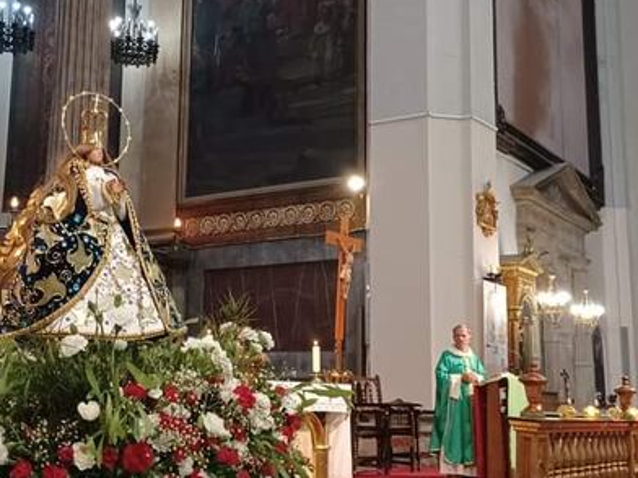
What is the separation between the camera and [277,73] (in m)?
13.3

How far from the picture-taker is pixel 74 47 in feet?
39.7

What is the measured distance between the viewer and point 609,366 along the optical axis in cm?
1713

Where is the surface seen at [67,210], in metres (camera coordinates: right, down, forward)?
(-0.93, -0.11, 3.31)

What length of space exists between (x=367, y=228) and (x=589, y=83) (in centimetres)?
804

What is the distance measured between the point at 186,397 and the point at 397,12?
1050cm

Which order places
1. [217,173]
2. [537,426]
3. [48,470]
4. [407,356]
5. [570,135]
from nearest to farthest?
1. [48,470]
2. [537,426]
3. [407,356]
4. [217,173]
5. [570,135]

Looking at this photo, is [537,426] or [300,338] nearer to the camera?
[537,426]

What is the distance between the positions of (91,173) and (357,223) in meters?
8.99

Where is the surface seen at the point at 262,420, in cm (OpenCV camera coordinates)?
(-16, 50, 251)

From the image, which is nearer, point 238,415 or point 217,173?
point 238,415

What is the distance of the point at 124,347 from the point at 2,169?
13.3m

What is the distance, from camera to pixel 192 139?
14.1 m

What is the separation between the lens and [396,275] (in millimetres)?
11583

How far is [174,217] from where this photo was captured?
558 inches

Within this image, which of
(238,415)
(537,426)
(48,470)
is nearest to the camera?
(48,470)

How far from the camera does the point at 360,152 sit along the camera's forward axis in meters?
12.4

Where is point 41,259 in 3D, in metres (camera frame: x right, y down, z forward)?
(-1.00, 0.07, 3.19)

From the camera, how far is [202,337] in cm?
275

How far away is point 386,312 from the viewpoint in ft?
38.0

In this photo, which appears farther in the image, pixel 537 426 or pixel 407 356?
pixel 407 356

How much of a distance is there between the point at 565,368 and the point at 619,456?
6872 mm

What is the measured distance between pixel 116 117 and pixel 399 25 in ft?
16.1
